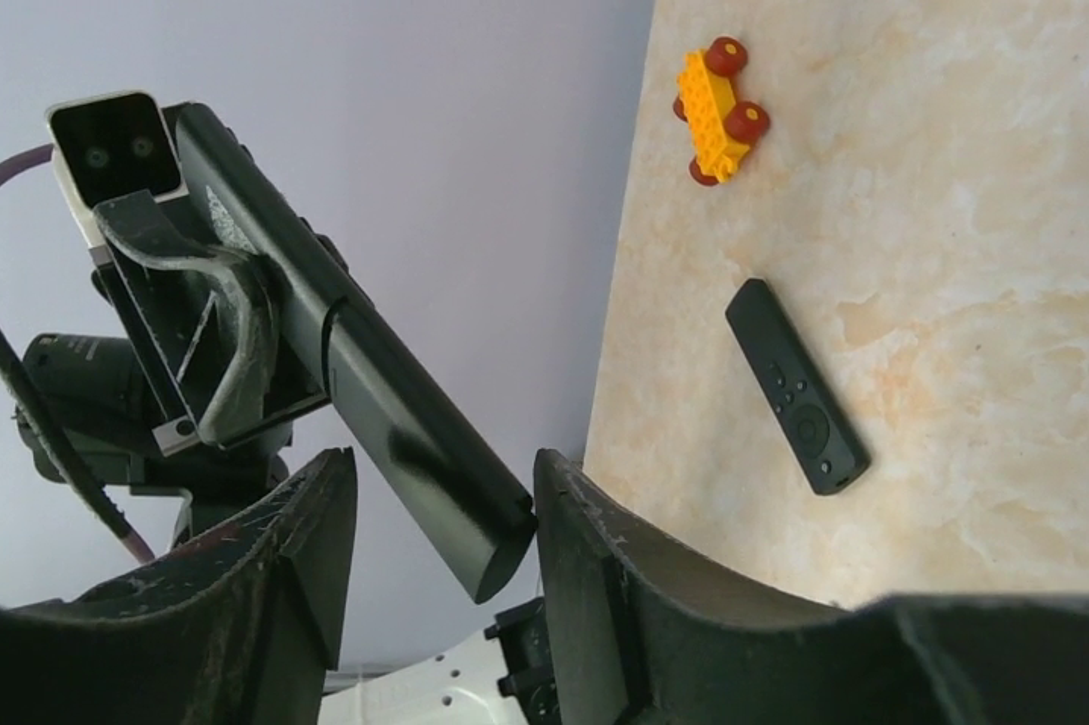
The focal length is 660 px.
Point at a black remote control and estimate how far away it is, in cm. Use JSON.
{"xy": [825, 446], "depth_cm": 37.2}
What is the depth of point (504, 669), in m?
0.458
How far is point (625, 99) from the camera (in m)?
0.688
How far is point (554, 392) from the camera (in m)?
0.764
